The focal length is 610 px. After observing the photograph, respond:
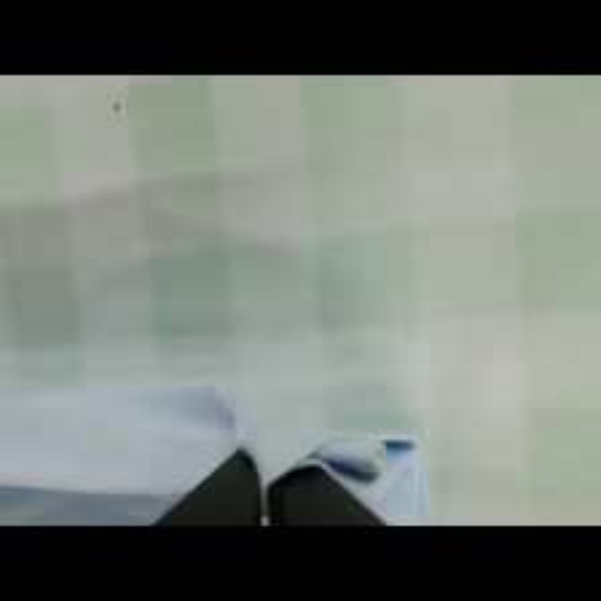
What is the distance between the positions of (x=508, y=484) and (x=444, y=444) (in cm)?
3.0

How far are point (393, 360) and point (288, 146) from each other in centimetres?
10.3

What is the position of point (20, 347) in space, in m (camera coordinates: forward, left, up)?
(0.317, 0.124, -0.007)

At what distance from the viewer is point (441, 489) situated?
10.31 inches

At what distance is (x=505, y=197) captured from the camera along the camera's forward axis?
0.244m

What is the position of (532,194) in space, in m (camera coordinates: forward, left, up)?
(0.241, -0.106, 0.055)

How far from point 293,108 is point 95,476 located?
0.638 ft

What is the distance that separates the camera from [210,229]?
281 mm

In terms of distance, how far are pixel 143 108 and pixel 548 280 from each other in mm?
192

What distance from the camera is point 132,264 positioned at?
295 mm

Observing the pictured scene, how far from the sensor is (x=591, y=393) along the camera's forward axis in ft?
0.792

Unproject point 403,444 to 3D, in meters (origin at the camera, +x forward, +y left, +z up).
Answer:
(0.265, -0.062, -0.048)

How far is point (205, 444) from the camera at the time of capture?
288mm

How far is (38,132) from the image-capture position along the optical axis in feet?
0.988

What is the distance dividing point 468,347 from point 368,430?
0.055m

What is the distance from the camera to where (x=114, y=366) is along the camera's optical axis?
0.996 ft

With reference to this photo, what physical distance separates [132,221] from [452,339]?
155 mm

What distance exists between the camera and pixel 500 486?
0.255m
